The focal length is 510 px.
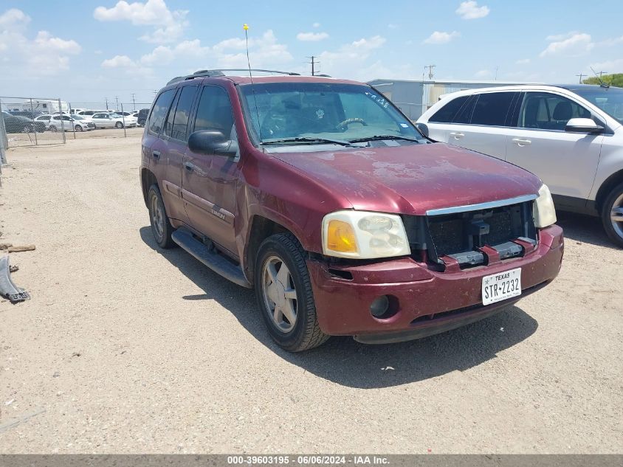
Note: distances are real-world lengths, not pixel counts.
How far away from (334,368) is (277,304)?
59 cm

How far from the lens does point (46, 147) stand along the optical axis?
21711 millimetres

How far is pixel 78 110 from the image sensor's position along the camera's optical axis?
41.7 m

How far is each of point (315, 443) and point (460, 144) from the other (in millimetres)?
5560

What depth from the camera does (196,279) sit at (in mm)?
5028

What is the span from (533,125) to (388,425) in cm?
515

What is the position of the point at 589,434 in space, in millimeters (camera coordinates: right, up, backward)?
(1432, -1039, -2603)

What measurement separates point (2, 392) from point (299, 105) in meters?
2.90

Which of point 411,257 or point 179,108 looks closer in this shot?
point 411,257

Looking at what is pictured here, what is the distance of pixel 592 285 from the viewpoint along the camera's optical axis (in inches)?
183

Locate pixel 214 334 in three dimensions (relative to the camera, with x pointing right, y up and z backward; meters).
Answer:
(-0.73, -0.76, -3.81)

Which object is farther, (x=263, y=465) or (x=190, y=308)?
(x=190, y=308)

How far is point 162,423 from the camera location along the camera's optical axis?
9.04 feet

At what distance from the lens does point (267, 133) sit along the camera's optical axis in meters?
3.86

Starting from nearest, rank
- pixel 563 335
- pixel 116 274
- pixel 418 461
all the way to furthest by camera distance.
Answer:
pixel 418 461
pixel 563 335
pixel 116 274

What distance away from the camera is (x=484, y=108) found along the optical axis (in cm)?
709

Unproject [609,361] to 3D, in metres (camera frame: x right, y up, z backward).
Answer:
(1.96, -0.84, -3.32)

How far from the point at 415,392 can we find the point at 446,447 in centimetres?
50

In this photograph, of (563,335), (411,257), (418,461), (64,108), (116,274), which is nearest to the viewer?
(418,461)

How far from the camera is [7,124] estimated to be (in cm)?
2499

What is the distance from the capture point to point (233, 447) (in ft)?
8.37

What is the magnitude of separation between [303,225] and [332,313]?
1.81 ft

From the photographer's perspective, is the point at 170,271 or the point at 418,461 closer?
the point at 418,461
